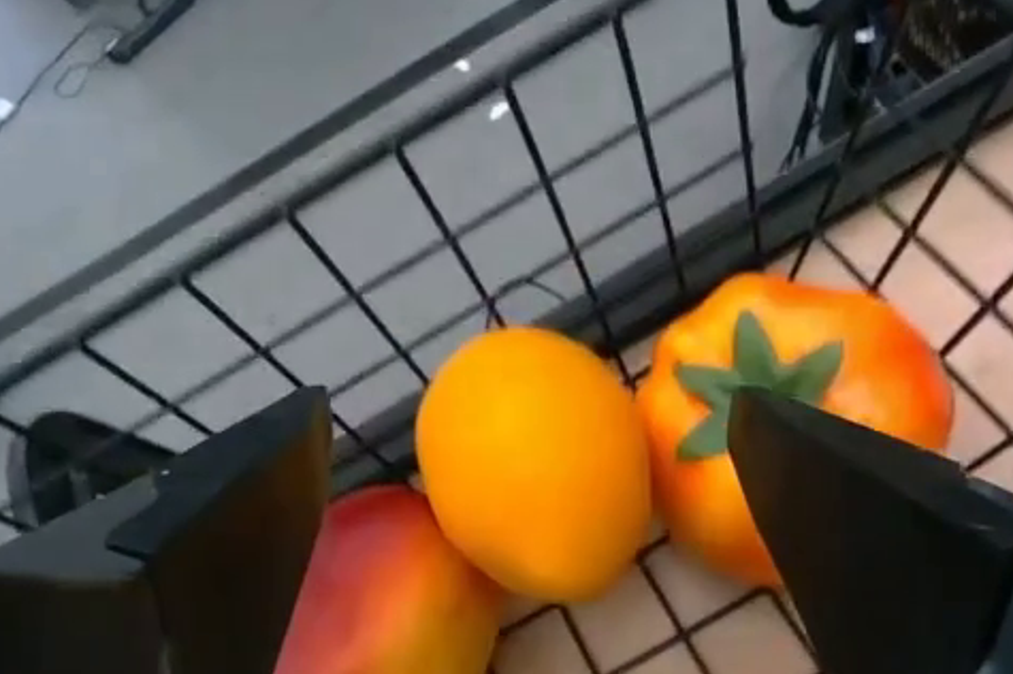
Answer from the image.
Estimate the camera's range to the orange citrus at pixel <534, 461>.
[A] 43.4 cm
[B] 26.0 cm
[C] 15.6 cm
[C] 15.6 cm
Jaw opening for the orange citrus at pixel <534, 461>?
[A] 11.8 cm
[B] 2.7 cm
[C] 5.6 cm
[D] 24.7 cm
[C] 5.6 cm
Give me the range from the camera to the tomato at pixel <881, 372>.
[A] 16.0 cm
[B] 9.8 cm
[A] 16.0 cm
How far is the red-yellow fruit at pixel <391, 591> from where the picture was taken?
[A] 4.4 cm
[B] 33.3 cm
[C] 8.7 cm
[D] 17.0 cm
[D] 17.0 cm
